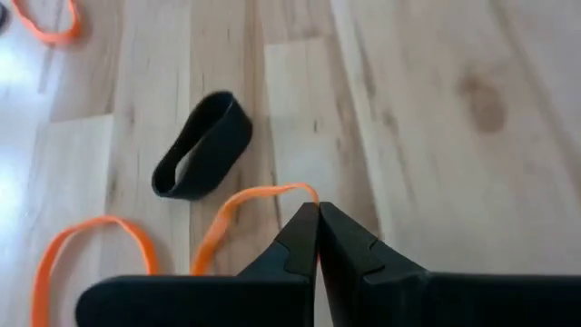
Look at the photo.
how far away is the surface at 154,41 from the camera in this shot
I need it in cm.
~17.9 cm
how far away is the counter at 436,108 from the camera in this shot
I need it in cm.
~14.9 cm
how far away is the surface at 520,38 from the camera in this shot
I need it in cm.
~15.8 cm
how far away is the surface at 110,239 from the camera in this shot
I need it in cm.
~14.0 cm
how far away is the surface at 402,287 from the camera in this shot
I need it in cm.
~4.3 cm
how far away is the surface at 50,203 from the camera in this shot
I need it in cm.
~14.9 cm
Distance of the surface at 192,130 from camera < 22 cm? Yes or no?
yes
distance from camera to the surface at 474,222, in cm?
~12.9 cm
